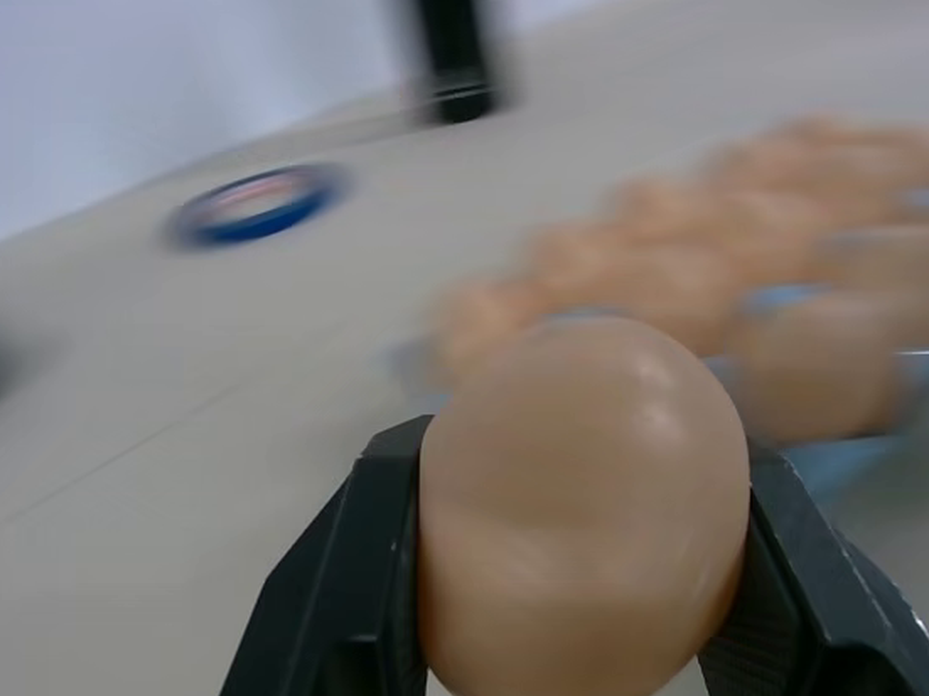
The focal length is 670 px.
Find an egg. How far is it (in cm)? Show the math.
Pixel: (584, 496)
Endpoints: (420, 523), (746, 523)
Apparent size = 746 - 420 = 326 px
Real size ≈ 3.3 cm
Distance from the camera = focal length · real size / apparent size = 670 · 3.3 / 326 = 6.8 cm
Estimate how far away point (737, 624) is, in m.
0.07
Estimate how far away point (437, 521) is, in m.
0.07
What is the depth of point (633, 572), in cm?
6.3
